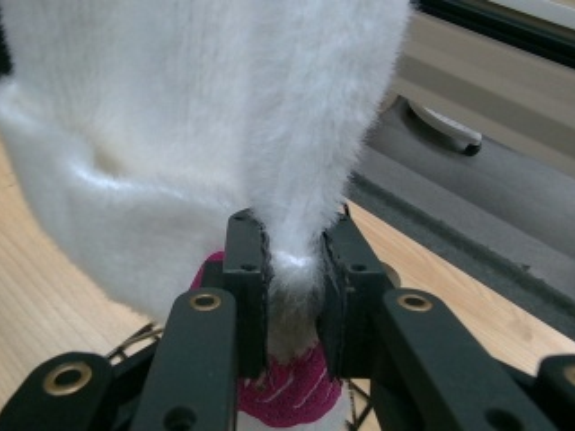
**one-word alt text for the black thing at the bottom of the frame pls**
Gripper

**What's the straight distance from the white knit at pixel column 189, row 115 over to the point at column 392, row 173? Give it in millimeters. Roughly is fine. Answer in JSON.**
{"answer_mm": 1547}

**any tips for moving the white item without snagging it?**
Keep a gentle grip and lift it slowly so its fibres don't catch in the jaws.

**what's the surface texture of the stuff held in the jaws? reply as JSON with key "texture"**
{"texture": "fuzzy"}

